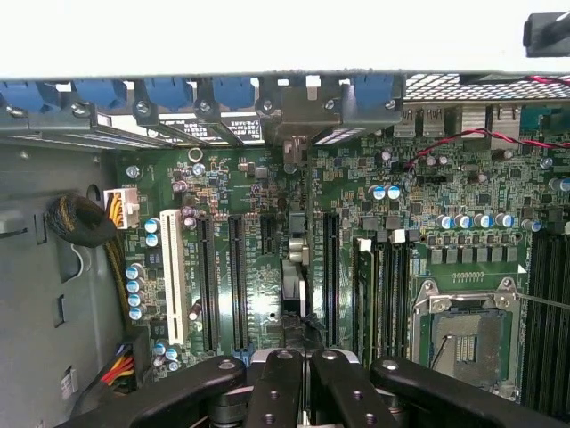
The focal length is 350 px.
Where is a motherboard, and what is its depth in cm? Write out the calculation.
Position in the image: (403, 256)
Opposite edges: (126, 245), (532, 270)
Apparent size = √((532 - 126)² + (270 - 245)²) = 407 px
True size ≈ 27.6 cm
Distance = focal length · true size / apparent size = 350 · 27.6 / 407 = 23.7 cm
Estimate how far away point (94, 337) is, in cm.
20.3
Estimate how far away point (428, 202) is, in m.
0.23
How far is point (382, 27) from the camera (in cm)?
7.4
